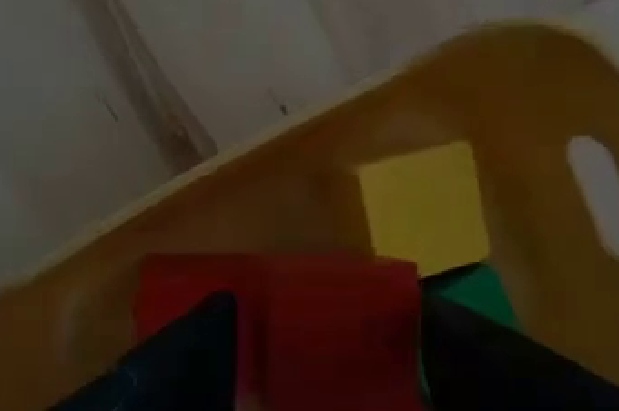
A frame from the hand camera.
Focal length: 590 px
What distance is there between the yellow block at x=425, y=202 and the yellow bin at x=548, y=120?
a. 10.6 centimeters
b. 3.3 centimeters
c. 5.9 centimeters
b
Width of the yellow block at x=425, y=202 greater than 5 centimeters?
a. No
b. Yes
a
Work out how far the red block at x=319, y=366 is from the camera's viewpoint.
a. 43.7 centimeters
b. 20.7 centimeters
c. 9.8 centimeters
c
